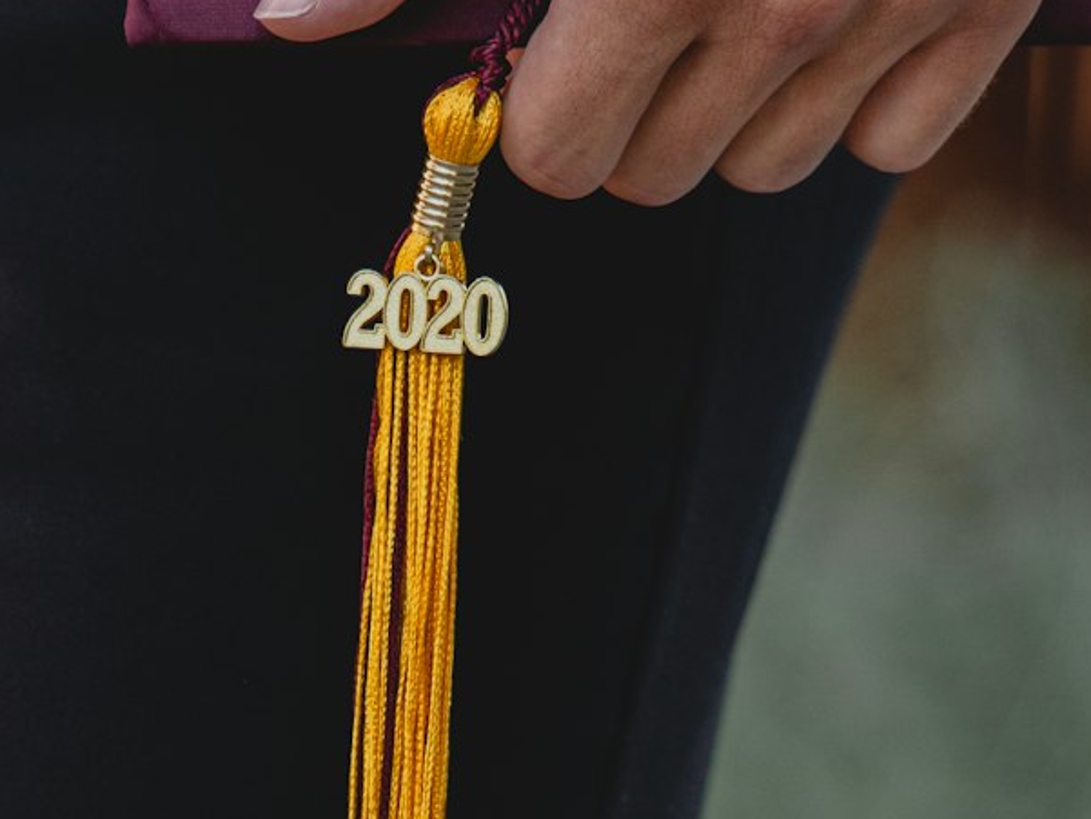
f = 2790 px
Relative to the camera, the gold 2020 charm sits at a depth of forty-seven centimetres.
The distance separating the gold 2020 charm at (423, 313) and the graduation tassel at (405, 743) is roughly eight centimetres.
